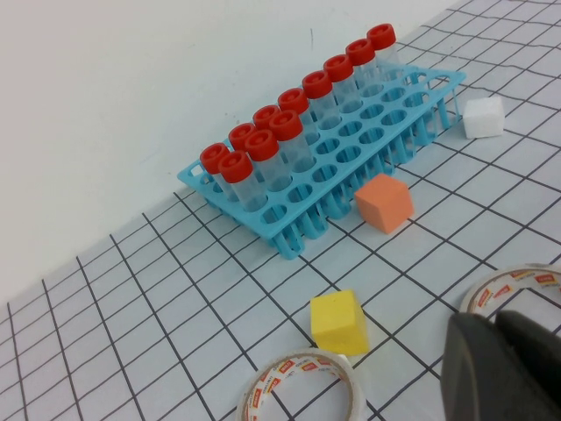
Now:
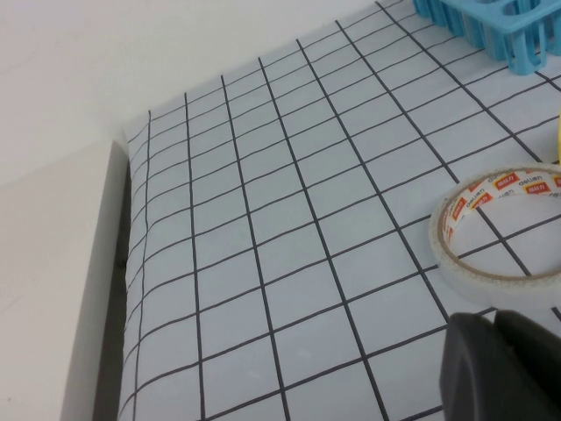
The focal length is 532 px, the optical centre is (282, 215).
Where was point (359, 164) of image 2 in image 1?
[178, 362]
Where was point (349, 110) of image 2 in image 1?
[164, 306]
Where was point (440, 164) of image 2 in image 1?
[241, 352]
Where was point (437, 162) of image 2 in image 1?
[239, 351]
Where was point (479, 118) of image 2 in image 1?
[264, 304]
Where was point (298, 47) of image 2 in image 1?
[112, 243]
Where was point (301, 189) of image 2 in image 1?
[131, 397]
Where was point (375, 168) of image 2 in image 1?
[191, 364]
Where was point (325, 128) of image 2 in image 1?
[145, 328]
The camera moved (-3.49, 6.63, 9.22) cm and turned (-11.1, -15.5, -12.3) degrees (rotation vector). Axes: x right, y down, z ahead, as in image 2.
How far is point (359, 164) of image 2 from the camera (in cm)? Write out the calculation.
In image 1: (178, 362)
Lens distortion: small
With the camera's turn undone = (178, 362) rotated by (11.1, 15.5, 12.3) degrees = (307, 245)
Disparity in y = 245 - 164 = 81 px
Pixels from centre = 245 - 215 = 30 px
Depth = (focal length × move down - pixels from centre × move ahead) / disparity = (532 × 6.63 - 30 × 9.22) / 81 = (3527.16 - 276.6) / 81 = 3250.56 / 81 = 40.1 cm
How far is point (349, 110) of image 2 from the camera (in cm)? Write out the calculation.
In image 1: (164, 306)
Lens distortion: small
With the camera's turn undone = (164, 306) rotated by (11.1, 15.5, 12.3) degrees = (305, 190)
Disparity in y = 190 - 110 = 80 px
Pixels from centre = 190 - 215 = -25 px
Depth = (focal length × move down - pixels from centre × move ahead) / disparity = (532 × 6.63 - (-25) × 9.22) / 80 = (3527.16 - (-230.5)) / 80 = 3757.66 / 80 = 47.0 cm
